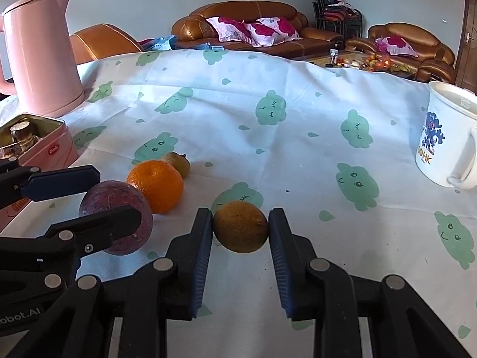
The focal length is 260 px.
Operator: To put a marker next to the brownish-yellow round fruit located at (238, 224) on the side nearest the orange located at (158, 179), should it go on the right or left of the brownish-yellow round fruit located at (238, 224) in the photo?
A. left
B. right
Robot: A
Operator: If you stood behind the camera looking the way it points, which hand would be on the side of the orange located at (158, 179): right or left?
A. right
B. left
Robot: B
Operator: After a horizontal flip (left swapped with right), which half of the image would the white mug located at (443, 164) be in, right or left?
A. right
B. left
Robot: B
